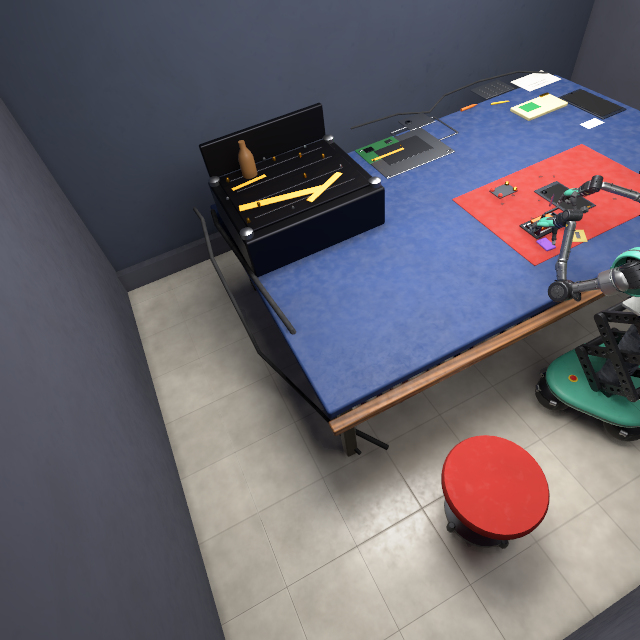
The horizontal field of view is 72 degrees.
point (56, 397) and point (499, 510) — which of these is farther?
point (499, 510)

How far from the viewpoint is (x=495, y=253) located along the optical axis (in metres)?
2.412

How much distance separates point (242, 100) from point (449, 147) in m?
1.498

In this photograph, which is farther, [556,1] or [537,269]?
[556,1]

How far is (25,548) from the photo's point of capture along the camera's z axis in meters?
0.997

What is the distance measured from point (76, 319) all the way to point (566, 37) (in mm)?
4703

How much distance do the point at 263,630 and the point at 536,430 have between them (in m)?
1.798

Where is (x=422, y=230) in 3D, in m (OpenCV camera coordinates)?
(0.602, -0.526, 2.598)

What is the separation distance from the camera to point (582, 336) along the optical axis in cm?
292.3

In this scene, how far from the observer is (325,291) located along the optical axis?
7.813 feet

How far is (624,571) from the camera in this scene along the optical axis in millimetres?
2090

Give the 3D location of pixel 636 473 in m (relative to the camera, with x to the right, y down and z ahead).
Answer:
(1.684, 0.817, 2.355)

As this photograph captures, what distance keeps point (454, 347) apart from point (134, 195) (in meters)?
2.542

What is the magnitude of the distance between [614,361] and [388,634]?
1.678 meters

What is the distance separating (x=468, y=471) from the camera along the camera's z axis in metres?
2.023

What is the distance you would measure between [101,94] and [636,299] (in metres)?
3.139

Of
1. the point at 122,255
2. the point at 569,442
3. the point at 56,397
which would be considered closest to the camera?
the point at 56,397

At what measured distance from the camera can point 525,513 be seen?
1.886 metres

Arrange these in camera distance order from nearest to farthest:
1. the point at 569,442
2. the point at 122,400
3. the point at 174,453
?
1. the point at 122,400
2. the point at 569,442
3. the point at 174,453

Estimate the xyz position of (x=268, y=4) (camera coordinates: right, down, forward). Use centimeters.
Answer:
(-32.7, -200.4, 281.1)

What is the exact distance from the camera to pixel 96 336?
2265 mm

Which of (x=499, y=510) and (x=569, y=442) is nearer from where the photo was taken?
(x=499, y=510)

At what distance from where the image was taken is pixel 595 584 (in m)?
2.071
